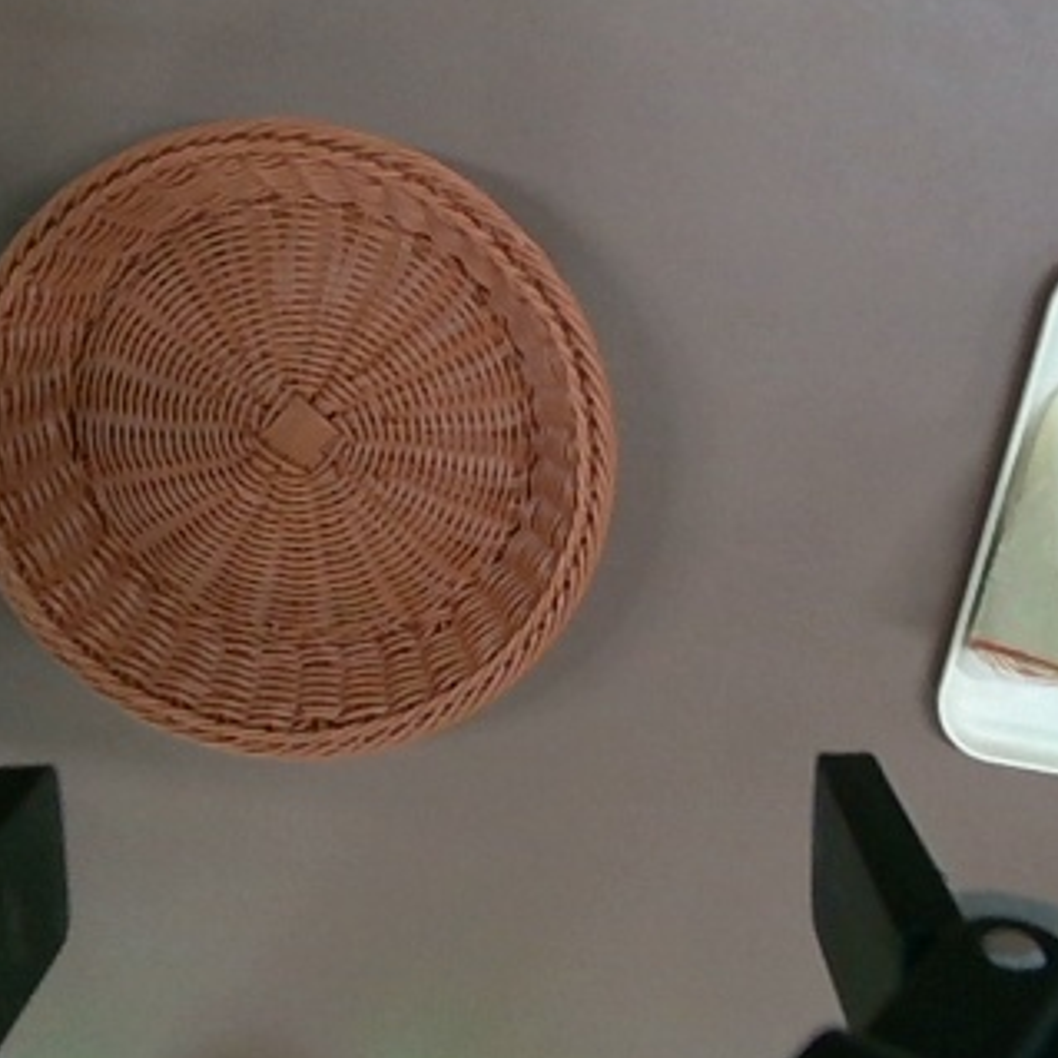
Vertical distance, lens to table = 600 mm
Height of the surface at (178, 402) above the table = 15 mm
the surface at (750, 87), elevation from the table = 0 mm
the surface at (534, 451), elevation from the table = 22 mm
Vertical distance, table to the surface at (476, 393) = 18 mm
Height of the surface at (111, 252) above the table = 28 mm
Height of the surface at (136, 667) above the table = 46 mm
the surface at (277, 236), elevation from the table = 19 mm
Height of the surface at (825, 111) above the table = 0 mm
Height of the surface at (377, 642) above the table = 23 mm
